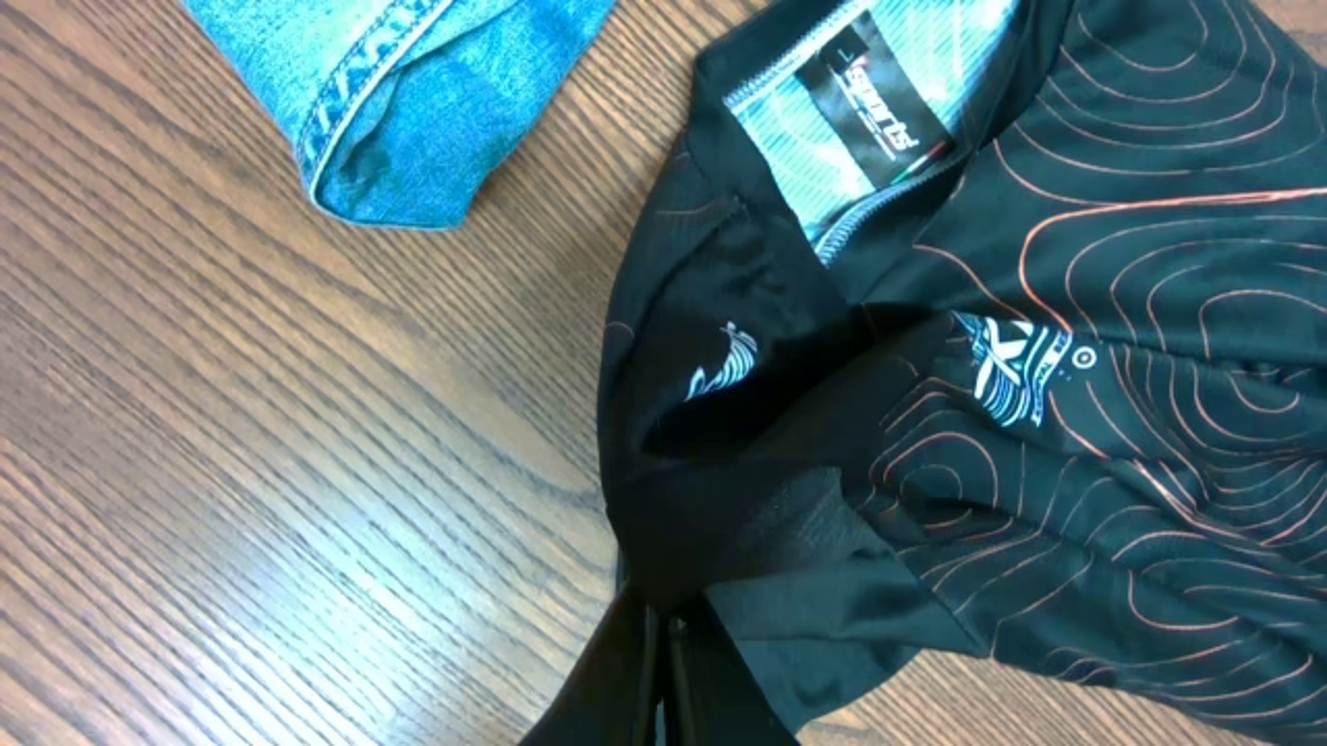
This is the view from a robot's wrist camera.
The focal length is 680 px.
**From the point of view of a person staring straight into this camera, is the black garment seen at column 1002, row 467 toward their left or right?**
left

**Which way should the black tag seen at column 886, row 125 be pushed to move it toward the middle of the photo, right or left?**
left

